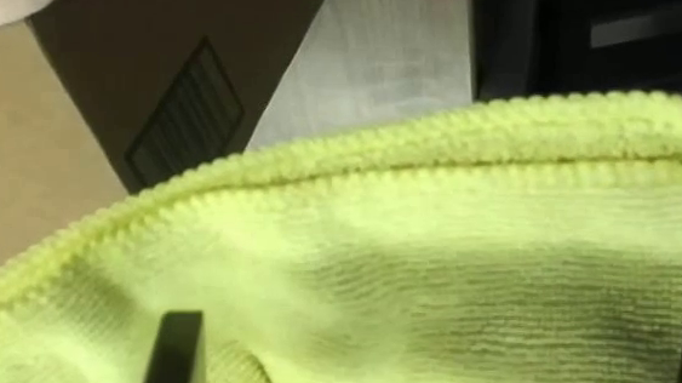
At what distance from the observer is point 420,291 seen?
0.586 feet

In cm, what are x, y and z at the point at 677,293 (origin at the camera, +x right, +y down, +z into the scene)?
(6.2, 1.9, 16.8)

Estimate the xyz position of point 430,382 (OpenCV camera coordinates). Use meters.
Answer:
(0.018, 0.040, 0.185)

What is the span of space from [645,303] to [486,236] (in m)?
0.031

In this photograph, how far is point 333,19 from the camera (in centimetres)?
53.8

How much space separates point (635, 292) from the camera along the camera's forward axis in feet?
0.557

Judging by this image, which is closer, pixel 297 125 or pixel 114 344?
pixel 114 344

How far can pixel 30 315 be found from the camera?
0.171 meters

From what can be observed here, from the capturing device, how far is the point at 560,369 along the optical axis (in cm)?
17.7

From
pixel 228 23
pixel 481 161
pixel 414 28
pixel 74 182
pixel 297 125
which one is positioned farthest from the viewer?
pixel 297 125

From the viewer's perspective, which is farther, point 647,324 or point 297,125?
point 297,125

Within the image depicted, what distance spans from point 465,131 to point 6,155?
18.9 centimetres

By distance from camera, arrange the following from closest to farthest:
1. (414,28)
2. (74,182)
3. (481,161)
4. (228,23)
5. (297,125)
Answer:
(481,161), (74,182), (228,23), (414,28), (297,125)

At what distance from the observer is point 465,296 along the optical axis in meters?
0.177

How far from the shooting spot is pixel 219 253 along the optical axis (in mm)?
180

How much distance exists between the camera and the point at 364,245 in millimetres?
175

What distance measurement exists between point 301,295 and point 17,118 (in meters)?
0.145

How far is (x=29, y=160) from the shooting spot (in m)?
0.293

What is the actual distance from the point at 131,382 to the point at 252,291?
0.107 ft

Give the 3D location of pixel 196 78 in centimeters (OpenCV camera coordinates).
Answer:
(-5.5, -4.3, 33.3)

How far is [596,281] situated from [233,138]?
0.208m

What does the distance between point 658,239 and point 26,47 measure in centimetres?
18.6

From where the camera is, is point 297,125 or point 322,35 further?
point 297,125
